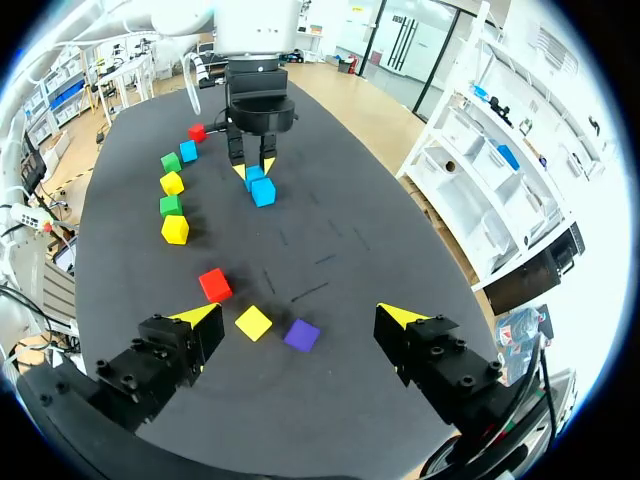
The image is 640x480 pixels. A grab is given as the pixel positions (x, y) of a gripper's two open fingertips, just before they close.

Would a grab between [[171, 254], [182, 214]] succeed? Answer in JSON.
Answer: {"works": false, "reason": "blocked"}

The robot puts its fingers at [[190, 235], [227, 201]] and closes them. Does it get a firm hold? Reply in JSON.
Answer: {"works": false, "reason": "finger_hits_object"}

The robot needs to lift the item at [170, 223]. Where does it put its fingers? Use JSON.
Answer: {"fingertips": [[165, 247], [191, 222]]}

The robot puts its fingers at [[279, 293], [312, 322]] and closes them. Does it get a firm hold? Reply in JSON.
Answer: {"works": false, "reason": "finger_hits_object"}

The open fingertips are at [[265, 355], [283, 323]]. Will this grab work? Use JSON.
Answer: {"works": false, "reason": "slips"}

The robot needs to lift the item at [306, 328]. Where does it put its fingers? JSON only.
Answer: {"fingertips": [[280, 325], [317, 347]]}

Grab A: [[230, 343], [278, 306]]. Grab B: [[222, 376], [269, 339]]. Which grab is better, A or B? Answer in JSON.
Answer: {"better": "A", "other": "finger_hits_object"}

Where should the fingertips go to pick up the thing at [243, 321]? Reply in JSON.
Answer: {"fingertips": [[239, 310], [270, 340]]}

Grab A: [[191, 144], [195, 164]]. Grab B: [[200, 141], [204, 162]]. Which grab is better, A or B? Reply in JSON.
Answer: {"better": "A", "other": "slips"}

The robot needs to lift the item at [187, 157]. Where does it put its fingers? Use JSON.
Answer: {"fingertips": [[177, 151], [202, 159]]}

